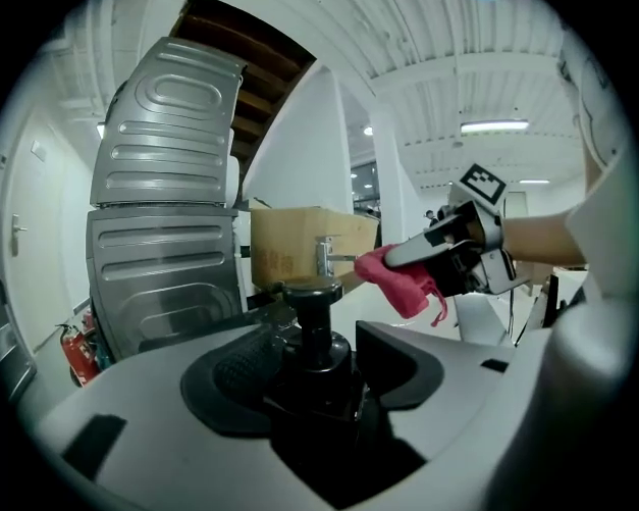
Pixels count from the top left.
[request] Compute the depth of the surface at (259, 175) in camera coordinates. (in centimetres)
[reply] Depth: 172.0 centimetres.
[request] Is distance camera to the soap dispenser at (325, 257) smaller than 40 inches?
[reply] Yes.
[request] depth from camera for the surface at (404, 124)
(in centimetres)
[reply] It's 195.0 centimetres away.
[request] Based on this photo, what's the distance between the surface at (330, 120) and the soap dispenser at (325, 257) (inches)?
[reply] My estimate is 49.4 inches.
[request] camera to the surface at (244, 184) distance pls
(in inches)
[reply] Roughly 77.9 inches from the viewpoint.
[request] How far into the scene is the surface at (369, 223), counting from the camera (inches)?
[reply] Around 30.3 inches.
